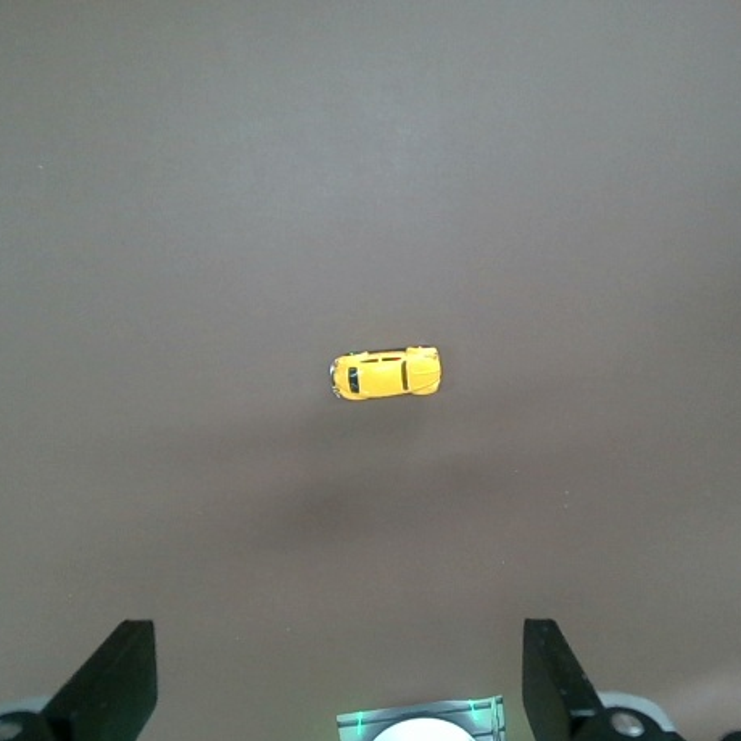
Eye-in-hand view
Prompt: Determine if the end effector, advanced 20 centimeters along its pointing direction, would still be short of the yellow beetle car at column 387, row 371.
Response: Yes

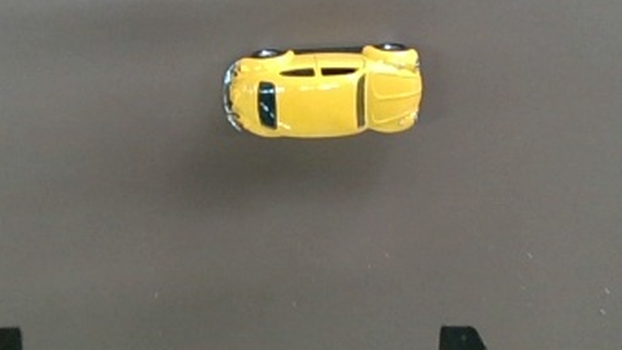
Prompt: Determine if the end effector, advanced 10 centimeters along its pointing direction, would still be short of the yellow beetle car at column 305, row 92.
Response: Yes

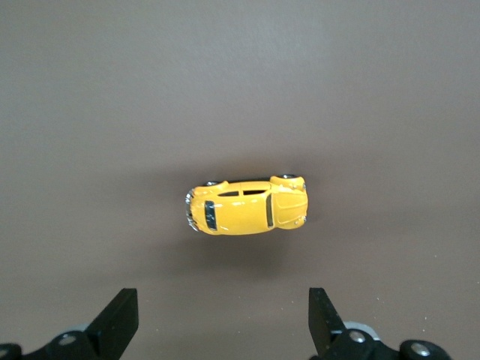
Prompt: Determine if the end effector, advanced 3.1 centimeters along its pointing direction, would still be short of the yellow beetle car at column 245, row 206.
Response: Yes

